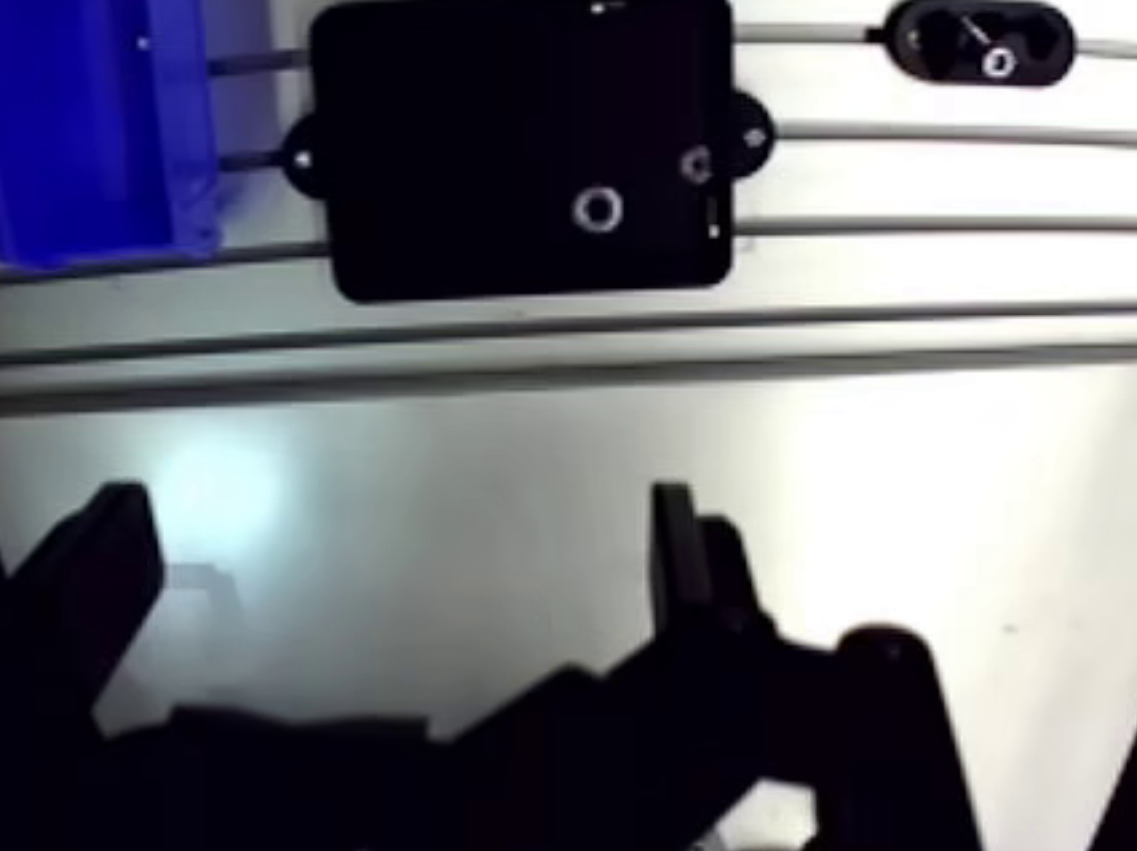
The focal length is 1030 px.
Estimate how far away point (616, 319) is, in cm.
53.9
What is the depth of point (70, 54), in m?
0.461
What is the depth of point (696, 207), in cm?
50.3
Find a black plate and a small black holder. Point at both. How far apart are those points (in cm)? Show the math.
Black plate: pixel (525, 108), depth ≈ 48.1 cm
Small black holder: pixel (969, 41), depth ≈ 45.0 cm
Difference across the image ≈ 21.7 cm
Depth difference = 48.1 - 45.0 = 3.1 cm
Distance = sqrt(difference across the image^2 + depth difference^2) = sqrt(21.7^2 + 3.1^2) = 21.9 cm
